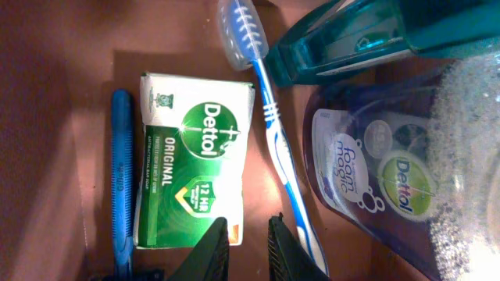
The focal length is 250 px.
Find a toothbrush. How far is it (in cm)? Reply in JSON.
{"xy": [240, 26], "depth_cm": 13.0}
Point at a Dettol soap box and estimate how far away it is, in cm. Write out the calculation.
Position in the image: (195, 108)
Endpoints: (190, 246), (198, 78)
Apparent span = √((198 - 190)² + (246 - 78)²) = 168 px
Real span ≈ 8.3 cm
Depth = focal length × real span / apparent span = 250 × 8.3 / 168 = 12.4 cm
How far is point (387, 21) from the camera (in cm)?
7.4
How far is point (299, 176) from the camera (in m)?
0.17
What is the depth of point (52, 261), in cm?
11.2
